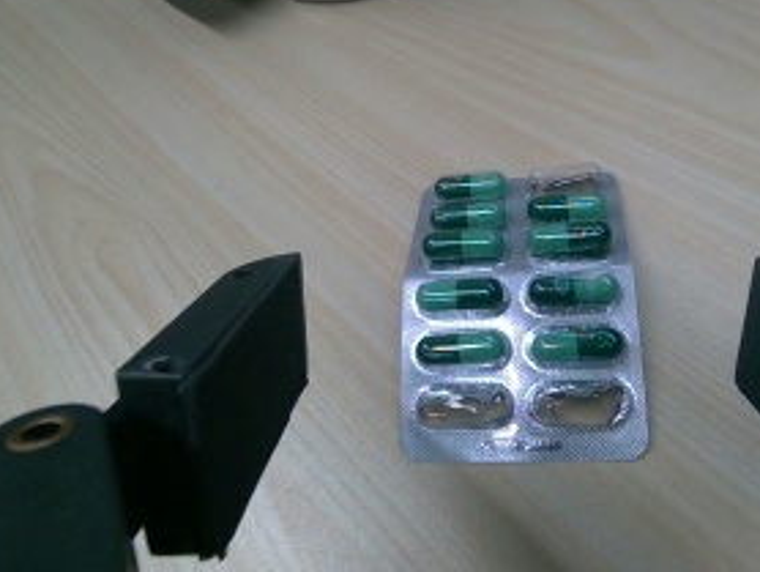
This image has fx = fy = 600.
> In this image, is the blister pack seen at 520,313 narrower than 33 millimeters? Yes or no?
No
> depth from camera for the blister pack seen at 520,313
0.144 meters
